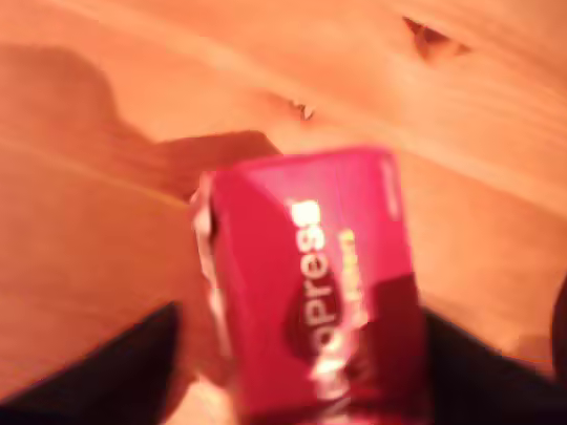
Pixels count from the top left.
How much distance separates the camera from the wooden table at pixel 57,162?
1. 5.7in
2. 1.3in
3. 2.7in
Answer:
1
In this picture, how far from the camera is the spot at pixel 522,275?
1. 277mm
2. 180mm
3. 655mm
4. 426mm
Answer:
2
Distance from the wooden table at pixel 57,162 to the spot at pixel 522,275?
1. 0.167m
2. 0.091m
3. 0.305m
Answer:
1
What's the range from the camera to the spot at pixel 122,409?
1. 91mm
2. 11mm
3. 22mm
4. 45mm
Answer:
1
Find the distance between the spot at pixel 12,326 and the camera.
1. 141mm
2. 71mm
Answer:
1
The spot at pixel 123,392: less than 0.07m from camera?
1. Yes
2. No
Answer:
2
